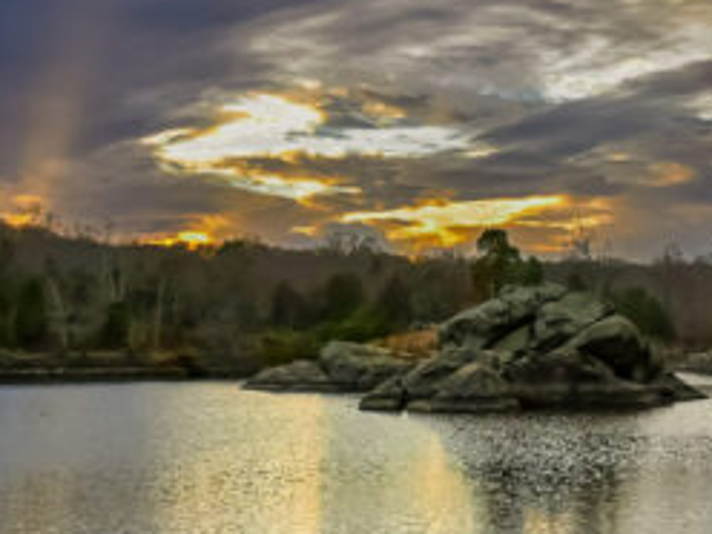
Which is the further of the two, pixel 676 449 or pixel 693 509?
pixel 676 449

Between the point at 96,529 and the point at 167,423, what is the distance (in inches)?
1451

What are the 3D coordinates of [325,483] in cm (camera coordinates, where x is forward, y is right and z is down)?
(3801, -89, 669)

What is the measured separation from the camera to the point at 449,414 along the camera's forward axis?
239ft

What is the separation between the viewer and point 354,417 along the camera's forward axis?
2786 inches

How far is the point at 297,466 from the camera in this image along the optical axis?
141 feet

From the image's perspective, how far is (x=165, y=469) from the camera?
42.8 meters

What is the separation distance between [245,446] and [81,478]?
12035 millimetres

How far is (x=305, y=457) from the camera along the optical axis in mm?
46244

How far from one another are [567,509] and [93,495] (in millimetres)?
13852

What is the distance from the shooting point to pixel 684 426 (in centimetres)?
5735

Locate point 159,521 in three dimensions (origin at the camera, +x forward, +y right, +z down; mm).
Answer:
(30563, -4815, 6240)

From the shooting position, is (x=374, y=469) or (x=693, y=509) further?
(x=374, y=469)

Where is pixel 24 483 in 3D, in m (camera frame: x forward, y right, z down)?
(38.60, -10.25, 6.69)

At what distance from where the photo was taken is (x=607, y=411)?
71.7 m

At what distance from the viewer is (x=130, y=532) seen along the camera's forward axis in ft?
94.2

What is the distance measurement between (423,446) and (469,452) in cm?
348

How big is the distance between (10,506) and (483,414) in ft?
137

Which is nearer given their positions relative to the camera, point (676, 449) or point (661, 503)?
point (661, 503)

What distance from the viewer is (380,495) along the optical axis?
35.1m

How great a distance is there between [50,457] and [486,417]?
1146 inches
